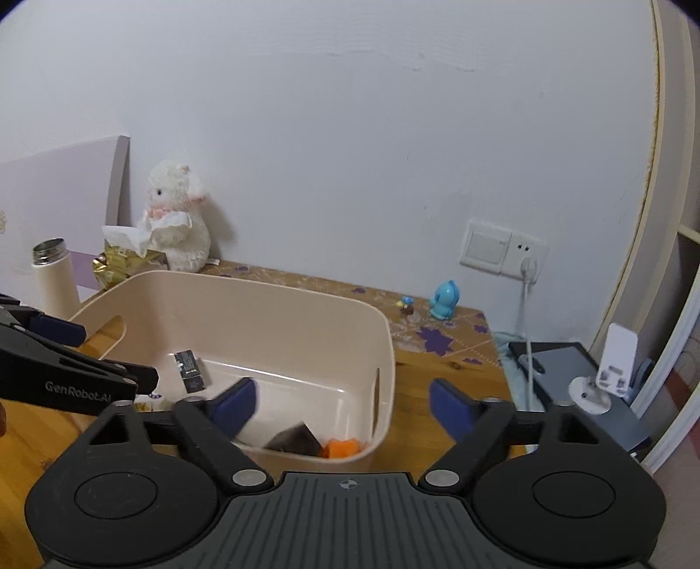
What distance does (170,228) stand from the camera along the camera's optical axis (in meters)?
0.533

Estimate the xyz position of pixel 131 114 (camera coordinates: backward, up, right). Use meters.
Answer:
(-0.558, 0.464, -0.515)

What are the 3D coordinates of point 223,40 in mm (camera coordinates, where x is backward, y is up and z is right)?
(-466, 544, -250)

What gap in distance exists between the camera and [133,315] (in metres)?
0.330

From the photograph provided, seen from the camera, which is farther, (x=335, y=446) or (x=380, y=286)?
(x=380, y=286)

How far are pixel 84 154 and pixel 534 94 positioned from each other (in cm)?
103.4

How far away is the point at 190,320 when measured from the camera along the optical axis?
371mm

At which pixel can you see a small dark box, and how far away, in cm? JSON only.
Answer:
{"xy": [189, 371], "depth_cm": 33.9}

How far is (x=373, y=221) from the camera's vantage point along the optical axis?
60.4 cm

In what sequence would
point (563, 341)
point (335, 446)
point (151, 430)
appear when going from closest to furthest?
1. point (151, 430)
2. point (335, 446)
3. point (563, 341)

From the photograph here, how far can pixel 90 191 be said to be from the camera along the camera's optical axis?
23.32 inches

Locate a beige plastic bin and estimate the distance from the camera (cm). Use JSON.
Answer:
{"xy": [246, 301], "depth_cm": 35.5}

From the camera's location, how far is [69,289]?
33.3 cm

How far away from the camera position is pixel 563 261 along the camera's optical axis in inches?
22.12

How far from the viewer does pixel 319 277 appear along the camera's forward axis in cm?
67.7

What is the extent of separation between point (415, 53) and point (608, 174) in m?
0.445

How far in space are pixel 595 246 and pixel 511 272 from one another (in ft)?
0.689

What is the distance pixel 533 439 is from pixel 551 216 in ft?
1.989

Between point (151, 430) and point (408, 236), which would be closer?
point (151, 430)
